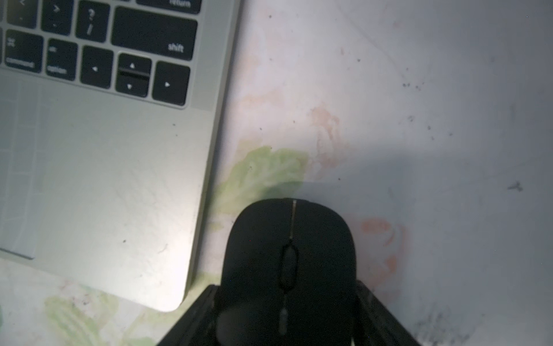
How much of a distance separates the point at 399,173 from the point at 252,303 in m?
0.08

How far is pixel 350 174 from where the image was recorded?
3.59 inches

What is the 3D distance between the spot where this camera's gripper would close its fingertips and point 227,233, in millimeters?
37

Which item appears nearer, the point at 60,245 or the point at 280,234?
the point at 280,234

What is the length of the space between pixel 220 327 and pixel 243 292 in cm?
1.5

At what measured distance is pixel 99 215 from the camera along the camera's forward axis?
0.332 feet

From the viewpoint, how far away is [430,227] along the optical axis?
0.293 feet

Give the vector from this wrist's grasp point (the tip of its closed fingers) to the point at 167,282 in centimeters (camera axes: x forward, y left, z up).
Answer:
(0.4, 5.8, 0.1)

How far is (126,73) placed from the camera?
0.09 meters

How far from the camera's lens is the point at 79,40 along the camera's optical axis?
9.4 cm

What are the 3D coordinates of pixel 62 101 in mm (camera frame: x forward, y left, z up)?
(98, 110, 37)

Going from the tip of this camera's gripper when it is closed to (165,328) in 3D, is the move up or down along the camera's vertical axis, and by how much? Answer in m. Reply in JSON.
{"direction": "down", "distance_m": 0.028}

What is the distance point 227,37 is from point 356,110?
0.214 feet

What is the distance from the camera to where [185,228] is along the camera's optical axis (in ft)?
0.31

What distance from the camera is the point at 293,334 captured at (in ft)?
0.24

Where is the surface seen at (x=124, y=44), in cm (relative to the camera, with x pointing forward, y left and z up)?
(9.2, 7.3, 5.9)

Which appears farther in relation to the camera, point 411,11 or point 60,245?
point 60,245

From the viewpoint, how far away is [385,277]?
9.3cm

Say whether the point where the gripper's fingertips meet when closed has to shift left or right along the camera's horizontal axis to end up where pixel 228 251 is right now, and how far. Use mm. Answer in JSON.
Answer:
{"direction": "left", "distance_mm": 22}

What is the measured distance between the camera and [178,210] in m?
0.10

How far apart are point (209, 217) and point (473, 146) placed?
126 millimetres

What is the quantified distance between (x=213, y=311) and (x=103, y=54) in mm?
123

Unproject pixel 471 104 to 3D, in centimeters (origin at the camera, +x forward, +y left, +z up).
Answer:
(8.4, -8.4, 3.0)

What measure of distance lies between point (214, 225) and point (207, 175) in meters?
0.02

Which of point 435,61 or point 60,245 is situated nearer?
point 435,61
